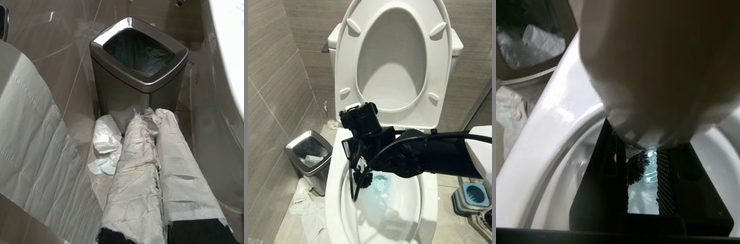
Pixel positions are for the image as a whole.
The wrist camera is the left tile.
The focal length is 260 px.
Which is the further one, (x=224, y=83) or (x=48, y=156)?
(x=224, y=83)

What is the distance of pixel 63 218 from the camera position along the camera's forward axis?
0.35 metres

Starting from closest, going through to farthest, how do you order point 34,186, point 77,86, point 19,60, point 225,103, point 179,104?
point 19,60 < point 34,186 < point 225,103 < point 77,86 < point 179,104

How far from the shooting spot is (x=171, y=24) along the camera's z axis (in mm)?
1097

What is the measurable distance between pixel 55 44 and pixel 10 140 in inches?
14.78

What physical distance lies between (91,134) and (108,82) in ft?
0.76

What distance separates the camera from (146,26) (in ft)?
2.42

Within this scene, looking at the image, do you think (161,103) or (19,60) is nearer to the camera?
(19,60)

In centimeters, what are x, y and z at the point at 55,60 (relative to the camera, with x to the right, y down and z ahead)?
(-13.3, -12.5, 54.0)

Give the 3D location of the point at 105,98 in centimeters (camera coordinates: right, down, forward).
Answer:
(-4.8, -7.1, 80.4)

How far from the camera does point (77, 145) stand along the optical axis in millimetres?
743

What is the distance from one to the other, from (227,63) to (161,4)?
67.6 cm

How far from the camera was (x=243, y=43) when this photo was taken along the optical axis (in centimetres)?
49.9

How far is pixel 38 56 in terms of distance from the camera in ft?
1.52

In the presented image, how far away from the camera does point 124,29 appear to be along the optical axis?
2.421 feet

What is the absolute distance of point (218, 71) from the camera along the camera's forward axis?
486 mm

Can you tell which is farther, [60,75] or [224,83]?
[60,75]

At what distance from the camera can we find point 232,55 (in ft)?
1.58

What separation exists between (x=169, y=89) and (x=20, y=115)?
0.53 m

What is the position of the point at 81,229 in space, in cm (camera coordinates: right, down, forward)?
(-7.0, 18.9, 45.3)

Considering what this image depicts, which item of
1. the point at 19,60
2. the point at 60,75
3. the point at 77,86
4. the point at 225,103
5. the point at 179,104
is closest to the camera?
the point at 19,60

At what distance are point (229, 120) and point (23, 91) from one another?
0.35 m

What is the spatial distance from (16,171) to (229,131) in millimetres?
362
